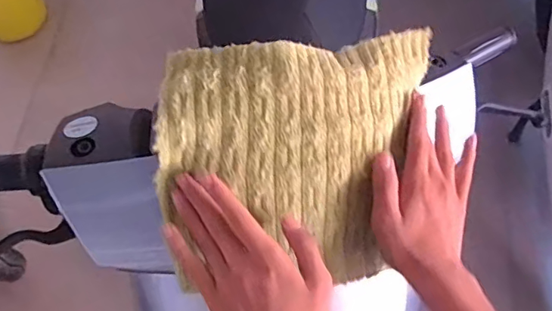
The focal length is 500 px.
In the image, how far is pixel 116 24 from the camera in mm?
1967

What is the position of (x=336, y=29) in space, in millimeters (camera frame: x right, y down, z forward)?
(111, -233, 935)

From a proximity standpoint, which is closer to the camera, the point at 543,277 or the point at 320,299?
the point at 320,299

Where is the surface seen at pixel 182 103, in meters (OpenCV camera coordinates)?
(-0.075, -0.042, 0.404)

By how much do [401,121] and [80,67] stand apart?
172.9cm

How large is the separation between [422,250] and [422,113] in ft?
0.411

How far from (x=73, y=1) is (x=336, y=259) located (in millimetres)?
1837

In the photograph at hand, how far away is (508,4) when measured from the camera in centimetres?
158.4

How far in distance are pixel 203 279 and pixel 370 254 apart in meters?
0.159

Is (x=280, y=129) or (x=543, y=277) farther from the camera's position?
(x=543, y=277)

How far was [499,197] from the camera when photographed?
1.481 meters

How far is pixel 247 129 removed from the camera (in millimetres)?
409

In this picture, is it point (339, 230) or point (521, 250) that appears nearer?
point (339, 230)

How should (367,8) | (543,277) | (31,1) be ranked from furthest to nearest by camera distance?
(31,1), (543,277), (367,8)

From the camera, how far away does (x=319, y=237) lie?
17.33 inches

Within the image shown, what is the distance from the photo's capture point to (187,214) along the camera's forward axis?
41.9cm

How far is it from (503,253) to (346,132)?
1.196 metres

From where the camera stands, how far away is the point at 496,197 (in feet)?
4.863

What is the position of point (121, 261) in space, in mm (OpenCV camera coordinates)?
(-138, 95, 453)

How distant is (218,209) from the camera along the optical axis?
0.407 m

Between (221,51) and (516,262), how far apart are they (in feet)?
4.269

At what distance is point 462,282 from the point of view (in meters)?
0.419

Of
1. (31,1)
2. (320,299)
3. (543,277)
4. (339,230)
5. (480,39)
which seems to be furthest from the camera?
(31,1)
